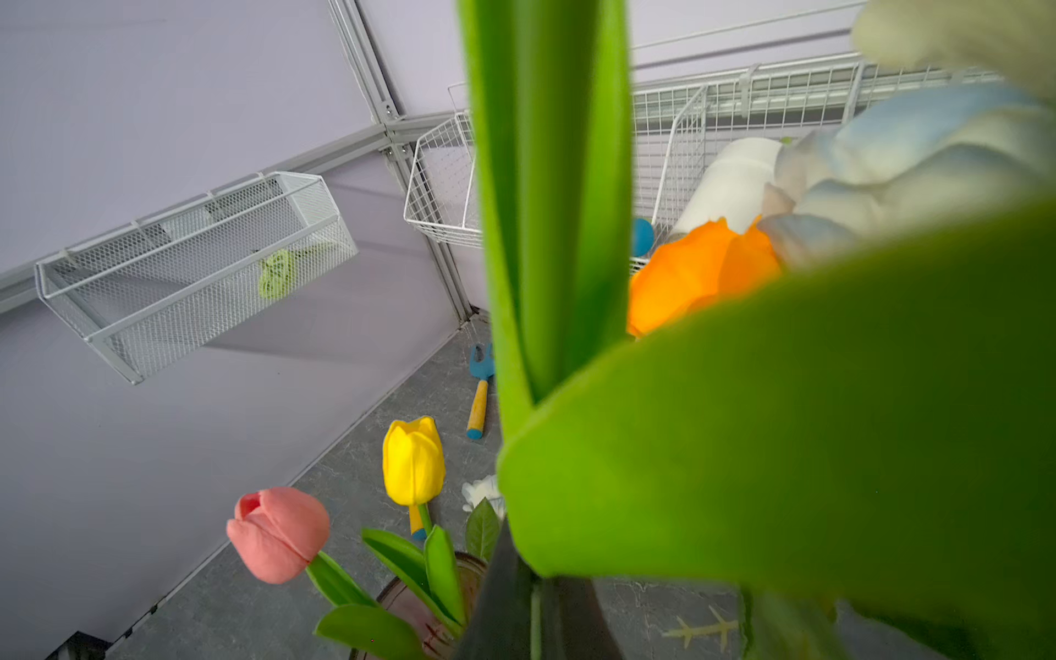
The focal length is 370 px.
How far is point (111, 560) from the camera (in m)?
0.489
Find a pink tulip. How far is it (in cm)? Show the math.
Position in the image: (280, 526)
Edge pixels: (254, 493), (306, 566)
Apparent size = √((306 − 254)² + (566 − 493)²) = 90 px
Physical size ≈ 4.5 cm
Distance from the camera = focal length × physical size / apparent size = 370 × 4.5 / 90 = 18.5 cm
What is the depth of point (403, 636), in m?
0.219
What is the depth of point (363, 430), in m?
0.655
